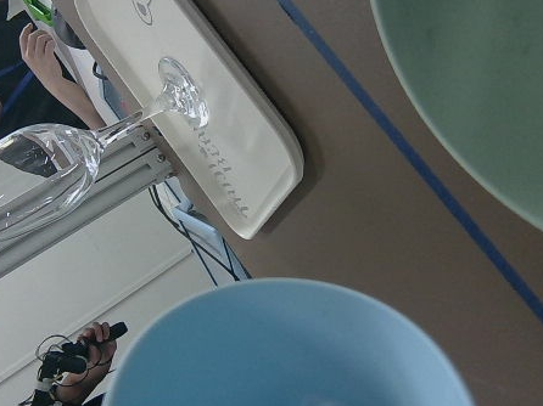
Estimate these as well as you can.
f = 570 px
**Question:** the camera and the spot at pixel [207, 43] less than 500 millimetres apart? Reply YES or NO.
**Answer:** YES.

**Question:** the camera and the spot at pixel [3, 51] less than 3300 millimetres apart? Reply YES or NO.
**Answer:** YES.

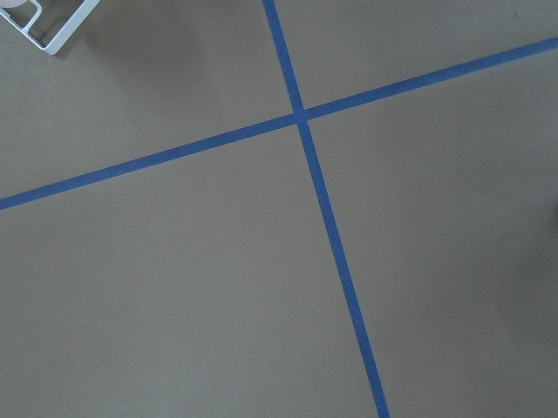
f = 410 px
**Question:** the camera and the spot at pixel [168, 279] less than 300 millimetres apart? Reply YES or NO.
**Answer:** NO.

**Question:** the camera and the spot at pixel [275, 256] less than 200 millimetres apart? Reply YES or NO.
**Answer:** NO.

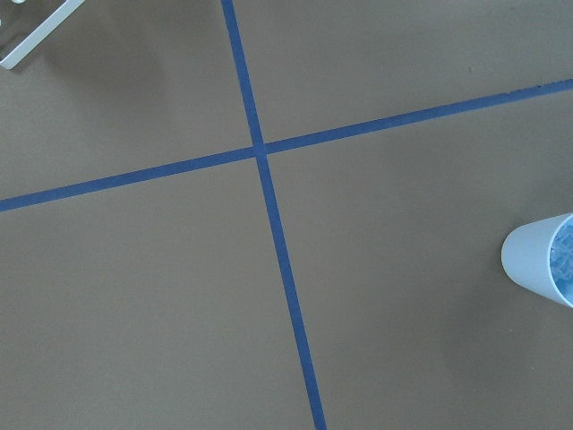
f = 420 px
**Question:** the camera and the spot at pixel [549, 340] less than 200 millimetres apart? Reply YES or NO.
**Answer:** NO.

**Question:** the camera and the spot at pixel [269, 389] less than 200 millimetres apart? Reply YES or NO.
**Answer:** NO.

